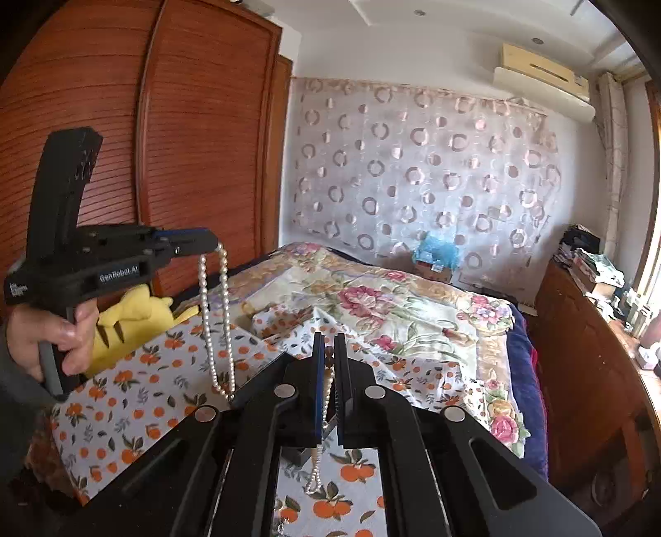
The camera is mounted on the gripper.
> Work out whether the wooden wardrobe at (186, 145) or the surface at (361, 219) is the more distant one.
the surface at (361, 219)
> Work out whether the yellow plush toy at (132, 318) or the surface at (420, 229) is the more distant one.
the surface at (420, 229)
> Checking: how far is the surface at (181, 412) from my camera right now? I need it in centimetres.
31.1 centimetres
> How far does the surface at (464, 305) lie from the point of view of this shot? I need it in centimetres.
120.5 centimetres
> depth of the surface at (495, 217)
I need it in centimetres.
162.6 centimetres
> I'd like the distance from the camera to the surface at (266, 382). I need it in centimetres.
36.4 centimetres
